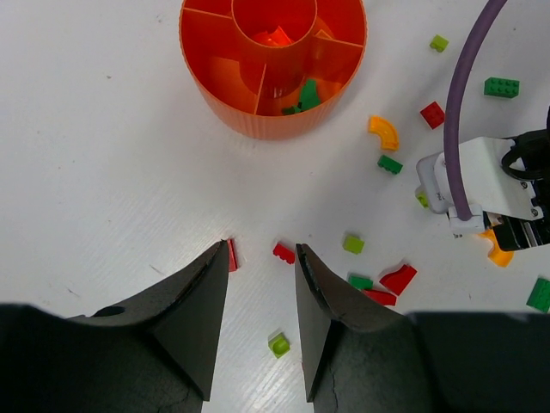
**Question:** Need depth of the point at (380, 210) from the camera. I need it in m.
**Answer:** 0.352 meters

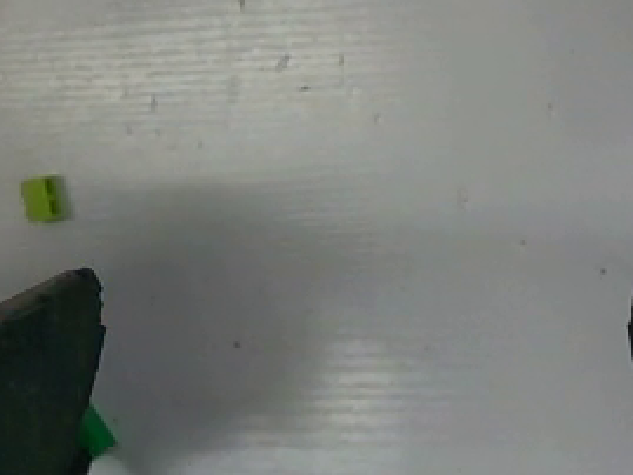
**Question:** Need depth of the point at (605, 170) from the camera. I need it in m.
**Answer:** 0.279 meters

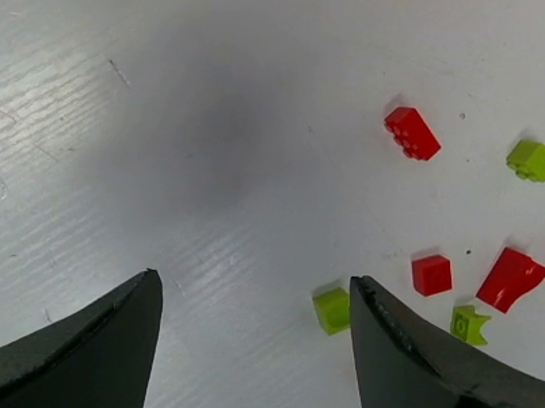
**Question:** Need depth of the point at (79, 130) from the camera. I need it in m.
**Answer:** 0.218 meters

